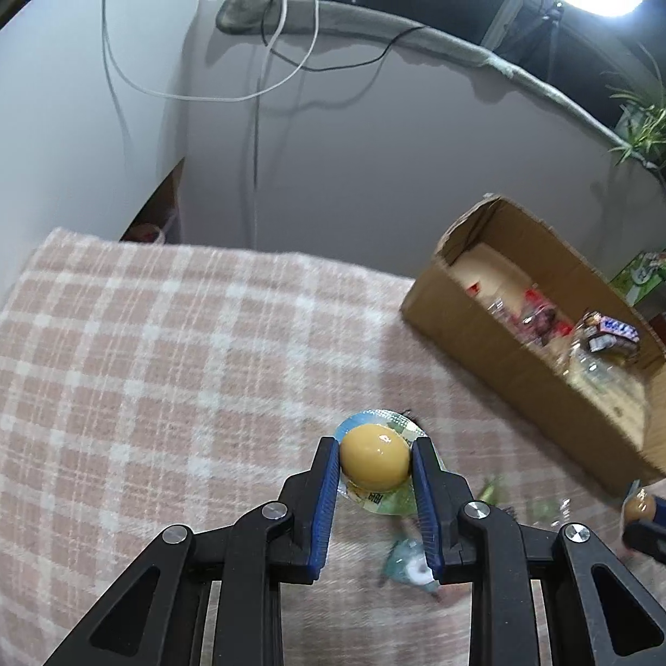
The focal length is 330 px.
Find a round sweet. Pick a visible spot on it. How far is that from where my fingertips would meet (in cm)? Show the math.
Where the fingertips would meet: at (375, 448), depth ≈ 13.1 cm
Round sweet: at (374, 454), depth ≈ 10.5 cm
Ahead = object depth − fingertip depth = 10.5 − 13.1 = -2.6 cm
Right of the fingertips ≈ 0.0 cm
Down from the fingertips ≈ -0.5 cm
Distance = √(ahead² + right² + down²) = √((-2.6)² + 0.0² + (-0.5)²) = 2.6 cm
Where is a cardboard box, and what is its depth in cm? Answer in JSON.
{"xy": [497, 246], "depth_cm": 31.8}
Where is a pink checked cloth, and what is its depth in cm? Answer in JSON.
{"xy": [151, 388], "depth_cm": 16.0}
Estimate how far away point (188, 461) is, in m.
0.150
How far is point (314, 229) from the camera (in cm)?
66.5
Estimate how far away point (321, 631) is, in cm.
12.6
